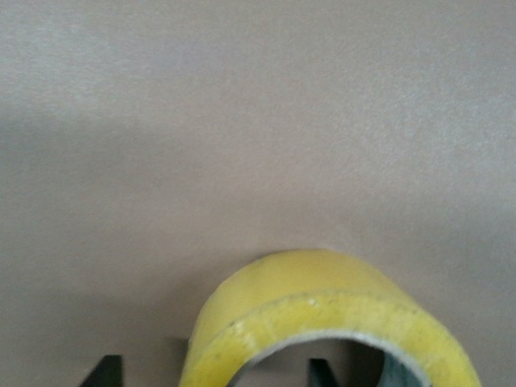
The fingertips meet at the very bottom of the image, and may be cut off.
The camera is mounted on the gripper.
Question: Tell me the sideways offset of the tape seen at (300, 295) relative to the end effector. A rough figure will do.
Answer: Around 3 cm to the right.

